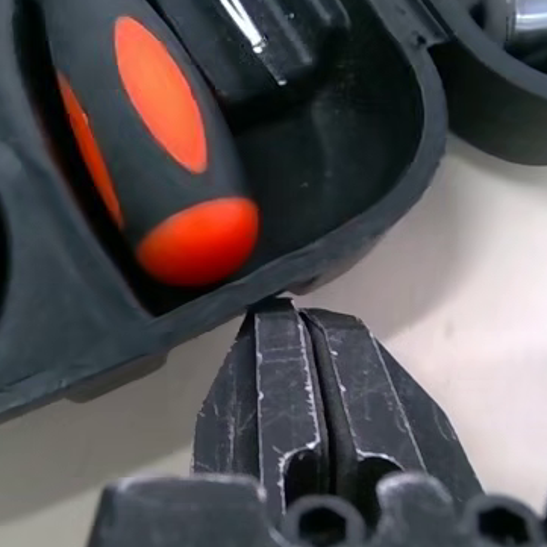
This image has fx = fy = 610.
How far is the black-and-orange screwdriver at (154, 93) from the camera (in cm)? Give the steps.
Real span ~ 2.5 cm
Edge pixels: (75, 129), (199, 73)
Span in the image = sqrt((199 - 75)**2 + (129 - 73)**2) = 136 px
Depth = focal length * real span / span in the image = 610 * 2.5 / 136 = 11.2 cm
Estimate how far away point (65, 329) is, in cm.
9.6
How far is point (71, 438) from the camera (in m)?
0.12
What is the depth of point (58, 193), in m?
0.10
